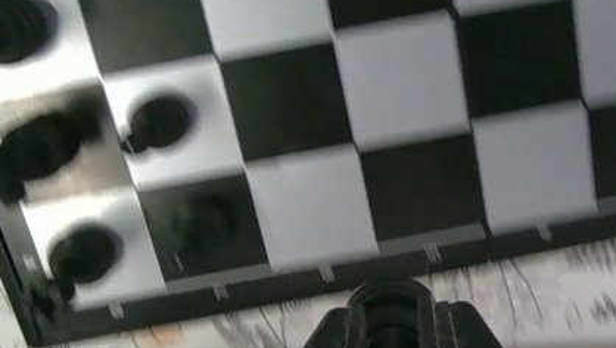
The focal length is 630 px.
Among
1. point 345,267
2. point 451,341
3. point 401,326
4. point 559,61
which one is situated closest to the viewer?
point 451,341

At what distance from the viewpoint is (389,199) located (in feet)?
0.593

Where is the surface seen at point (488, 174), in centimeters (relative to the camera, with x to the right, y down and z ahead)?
(5.2, 0.0, 17.6)

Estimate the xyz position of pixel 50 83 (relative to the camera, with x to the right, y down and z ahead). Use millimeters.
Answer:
(-68, -25, 177)

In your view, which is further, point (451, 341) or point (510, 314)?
point (510, 314)

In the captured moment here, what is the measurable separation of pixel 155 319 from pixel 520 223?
11.2cm

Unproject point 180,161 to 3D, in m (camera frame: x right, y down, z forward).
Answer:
(-0.034, -0.004, 0.182)

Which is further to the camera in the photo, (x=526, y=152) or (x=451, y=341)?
(x=526, y=152)

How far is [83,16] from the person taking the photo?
6.69 inches

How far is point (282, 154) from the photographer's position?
179mm

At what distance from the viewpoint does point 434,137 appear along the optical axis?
17.3 cm

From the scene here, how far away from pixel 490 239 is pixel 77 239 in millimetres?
117

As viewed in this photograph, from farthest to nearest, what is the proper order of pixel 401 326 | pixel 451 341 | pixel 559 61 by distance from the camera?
1. pixel 559 61
2. pixel 401 326
3. pixel 451 341

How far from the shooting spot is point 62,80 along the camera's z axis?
0.176 metres

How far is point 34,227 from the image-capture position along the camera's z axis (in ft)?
0.632

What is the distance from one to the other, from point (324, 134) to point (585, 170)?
75mm

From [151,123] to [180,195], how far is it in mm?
23

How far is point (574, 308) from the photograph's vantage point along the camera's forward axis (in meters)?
0.207

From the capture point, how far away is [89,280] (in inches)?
7.33

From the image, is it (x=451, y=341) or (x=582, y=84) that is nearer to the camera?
(x=451, y=341)

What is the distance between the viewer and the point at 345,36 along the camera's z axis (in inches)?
6.51

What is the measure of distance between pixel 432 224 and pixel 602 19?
0.074 m

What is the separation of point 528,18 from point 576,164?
45 mm
